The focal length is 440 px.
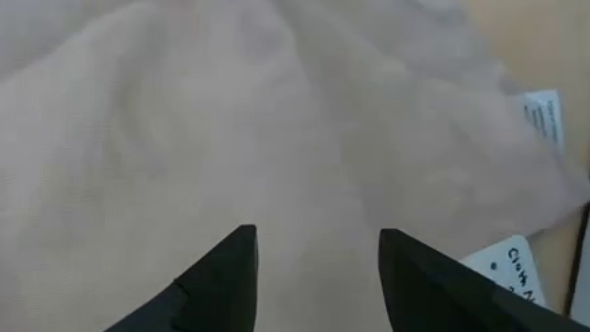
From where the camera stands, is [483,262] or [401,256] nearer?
[401,256]

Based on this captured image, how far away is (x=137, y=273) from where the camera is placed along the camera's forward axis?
127mm

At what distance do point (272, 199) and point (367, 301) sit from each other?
48 millimetres

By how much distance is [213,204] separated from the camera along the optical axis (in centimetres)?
13.9

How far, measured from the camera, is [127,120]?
13.6cm

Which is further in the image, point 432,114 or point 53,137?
point 432,114

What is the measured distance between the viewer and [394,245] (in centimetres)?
9.5

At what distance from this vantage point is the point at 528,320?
6.5cm

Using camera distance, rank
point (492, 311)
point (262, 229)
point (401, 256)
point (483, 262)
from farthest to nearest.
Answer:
point (483, 262) > point (262, 229) > point (401, 256) > point (492, 311)

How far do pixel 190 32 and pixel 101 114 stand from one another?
42mm

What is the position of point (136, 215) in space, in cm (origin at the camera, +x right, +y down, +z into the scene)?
(-4.9, 1.5, 13.1)

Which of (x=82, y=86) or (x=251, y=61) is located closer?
(x=82, y=86)

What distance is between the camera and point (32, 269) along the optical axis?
0.119 metres

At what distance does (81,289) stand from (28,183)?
3.5 cm

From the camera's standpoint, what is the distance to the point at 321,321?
0.469 feet

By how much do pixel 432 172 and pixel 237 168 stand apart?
0.077 m

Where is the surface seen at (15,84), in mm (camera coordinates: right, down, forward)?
(-85, -25, 127)

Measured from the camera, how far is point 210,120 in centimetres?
14.5

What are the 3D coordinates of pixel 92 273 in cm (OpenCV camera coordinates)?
(-5.9, 3.1, 12.3)

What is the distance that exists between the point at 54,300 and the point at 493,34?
199mm

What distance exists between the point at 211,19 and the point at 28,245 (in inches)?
3.70

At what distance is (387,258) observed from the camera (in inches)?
3.85

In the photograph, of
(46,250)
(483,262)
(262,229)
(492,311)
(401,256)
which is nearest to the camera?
(492,311)
